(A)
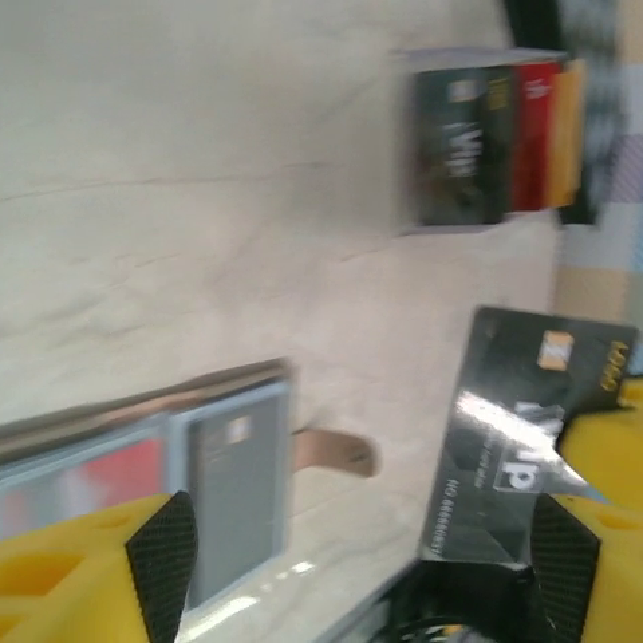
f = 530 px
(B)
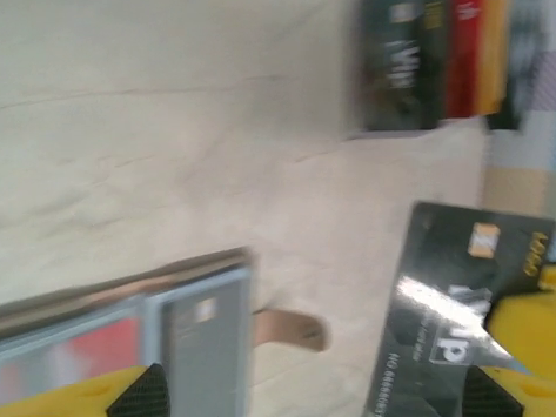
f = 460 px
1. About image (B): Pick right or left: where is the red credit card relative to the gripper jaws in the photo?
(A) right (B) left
A
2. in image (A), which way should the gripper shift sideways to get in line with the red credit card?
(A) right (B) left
A
